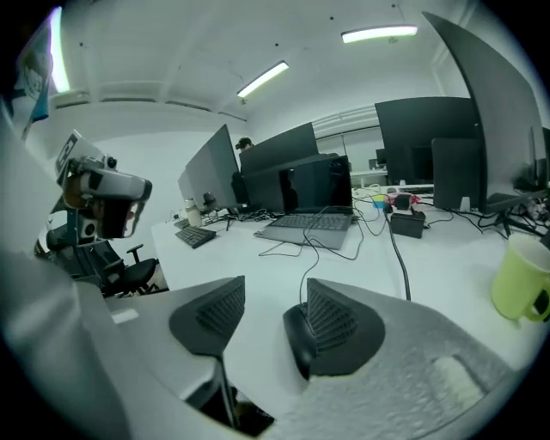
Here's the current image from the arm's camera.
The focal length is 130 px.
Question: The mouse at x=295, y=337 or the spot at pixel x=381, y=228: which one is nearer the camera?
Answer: the mouse at x=295, y=337

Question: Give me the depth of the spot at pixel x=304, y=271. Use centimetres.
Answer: 25 cm

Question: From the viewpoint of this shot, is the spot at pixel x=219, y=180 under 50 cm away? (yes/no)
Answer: no

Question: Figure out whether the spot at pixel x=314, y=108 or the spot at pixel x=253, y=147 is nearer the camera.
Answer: the spot at pixel x=253, y=147

